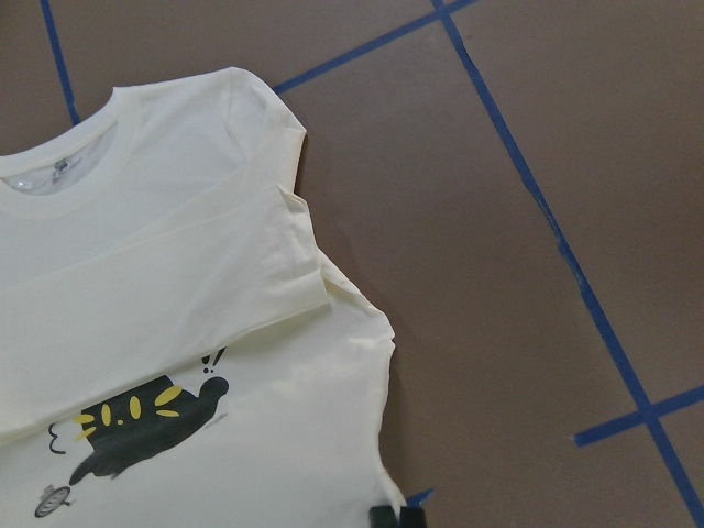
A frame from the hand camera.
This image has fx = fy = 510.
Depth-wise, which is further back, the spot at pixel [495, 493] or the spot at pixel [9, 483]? spot at pixel [9, 483]
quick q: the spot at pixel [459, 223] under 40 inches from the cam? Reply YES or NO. YES
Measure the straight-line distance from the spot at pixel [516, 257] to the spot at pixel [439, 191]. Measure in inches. 3.5
